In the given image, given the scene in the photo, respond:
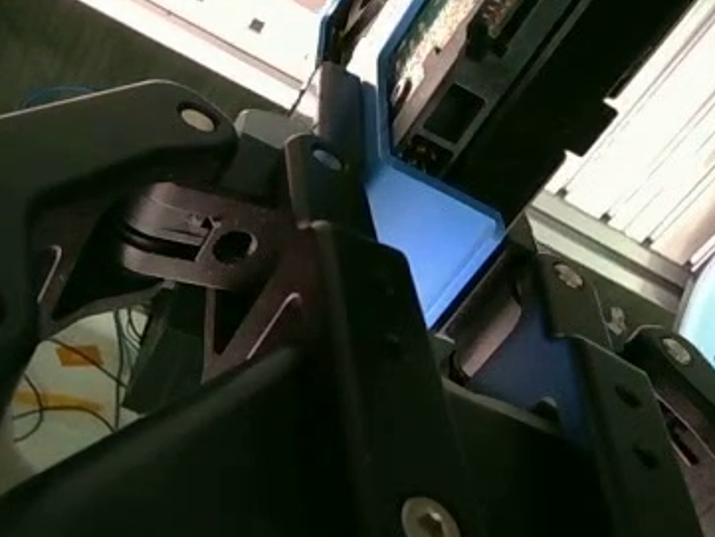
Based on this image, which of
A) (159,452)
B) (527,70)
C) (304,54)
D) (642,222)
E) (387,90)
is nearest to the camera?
(159,452)

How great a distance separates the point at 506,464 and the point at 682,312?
1.724 feet

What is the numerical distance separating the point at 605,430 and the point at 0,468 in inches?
2.53

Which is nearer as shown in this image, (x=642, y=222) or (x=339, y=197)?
(x=339, y=197)

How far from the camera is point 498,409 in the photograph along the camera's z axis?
3.78 inches

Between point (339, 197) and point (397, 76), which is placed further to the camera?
point (397, 76)

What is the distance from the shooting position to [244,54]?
0.491 metres

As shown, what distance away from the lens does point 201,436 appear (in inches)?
2.84

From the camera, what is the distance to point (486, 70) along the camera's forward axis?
12.0 centimetres

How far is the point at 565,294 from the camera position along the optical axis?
0.411 ft

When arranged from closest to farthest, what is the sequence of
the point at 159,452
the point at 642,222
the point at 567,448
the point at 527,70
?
the point at 159,452
the point at 567,448
the point at 527,70
the point at 642,222

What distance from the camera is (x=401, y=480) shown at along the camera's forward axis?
0.071 meters

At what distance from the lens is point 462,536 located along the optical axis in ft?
0.229

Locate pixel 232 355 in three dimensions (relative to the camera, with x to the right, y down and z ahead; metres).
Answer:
(-0.017, 0.012, 0.107)

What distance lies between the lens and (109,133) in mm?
97

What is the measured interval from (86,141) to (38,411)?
1721 millimetres

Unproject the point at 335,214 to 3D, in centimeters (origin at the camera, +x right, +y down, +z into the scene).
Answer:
(-0.3, -0.7, 10.6)

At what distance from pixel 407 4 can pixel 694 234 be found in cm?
47.6

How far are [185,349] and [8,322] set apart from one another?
121.2 cm

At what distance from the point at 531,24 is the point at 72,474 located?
0.294 ft

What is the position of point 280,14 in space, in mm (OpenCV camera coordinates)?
(-48, -157, 473)

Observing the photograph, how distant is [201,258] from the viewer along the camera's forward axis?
0.109 m

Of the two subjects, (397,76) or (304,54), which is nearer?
(397,76)
